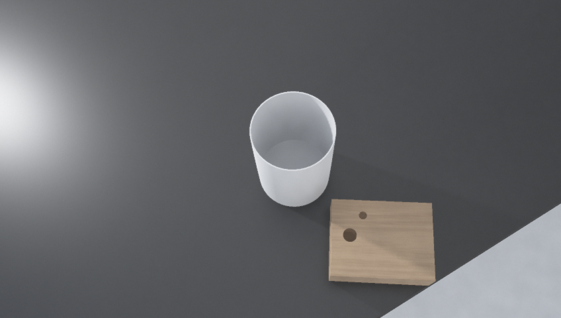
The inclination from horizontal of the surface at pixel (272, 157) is 0 degrees.
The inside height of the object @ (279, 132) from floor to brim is 114 mm.
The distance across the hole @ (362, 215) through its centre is 8 mm.
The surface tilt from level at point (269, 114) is 90 degrees.
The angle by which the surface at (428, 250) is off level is 0 degrees.
